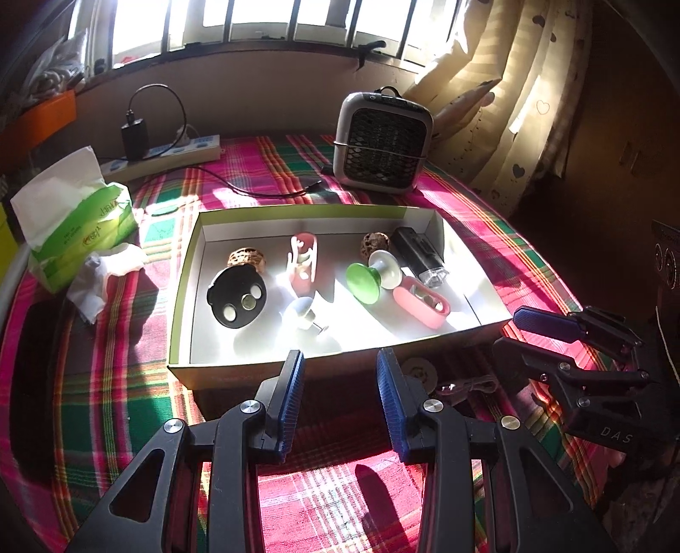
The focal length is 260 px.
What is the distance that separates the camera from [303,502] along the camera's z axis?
10.9cm

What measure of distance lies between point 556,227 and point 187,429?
1083 mm

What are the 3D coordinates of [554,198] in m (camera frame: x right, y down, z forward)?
(0.785, -0.331, 0.673)

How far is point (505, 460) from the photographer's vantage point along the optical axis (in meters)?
0.049

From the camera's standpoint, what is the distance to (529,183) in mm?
711

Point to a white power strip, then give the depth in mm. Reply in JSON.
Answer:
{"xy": [170, 155], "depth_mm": 310}

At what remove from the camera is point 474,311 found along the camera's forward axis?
0.720ft

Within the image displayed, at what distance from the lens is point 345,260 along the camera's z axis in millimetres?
235

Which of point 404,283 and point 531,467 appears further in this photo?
point 404,283

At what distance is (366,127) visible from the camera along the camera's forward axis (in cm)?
26.7

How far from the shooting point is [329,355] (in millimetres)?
135

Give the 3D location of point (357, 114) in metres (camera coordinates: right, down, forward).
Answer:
(0.021, -0.203, 0.255)

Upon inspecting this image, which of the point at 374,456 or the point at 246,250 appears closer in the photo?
the point at 374,456

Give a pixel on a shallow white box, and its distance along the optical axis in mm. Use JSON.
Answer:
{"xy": [182, 294], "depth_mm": 149}

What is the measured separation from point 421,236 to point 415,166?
9.9 centimetres

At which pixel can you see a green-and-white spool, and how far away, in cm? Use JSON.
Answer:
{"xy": [374, 275], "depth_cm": 19.4}

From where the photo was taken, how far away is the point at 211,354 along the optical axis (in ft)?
0.509

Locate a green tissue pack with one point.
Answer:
(81,229)

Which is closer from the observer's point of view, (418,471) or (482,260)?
(418,471)

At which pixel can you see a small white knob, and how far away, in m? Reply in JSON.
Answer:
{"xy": [301, 313], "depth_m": 0.163}

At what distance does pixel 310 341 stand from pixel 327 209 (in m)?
0.123

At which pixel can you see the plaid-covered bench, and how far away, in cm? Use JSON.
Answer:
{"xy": [128, 408], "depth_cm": 11.8}

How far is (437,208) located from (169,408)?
1.244 ft
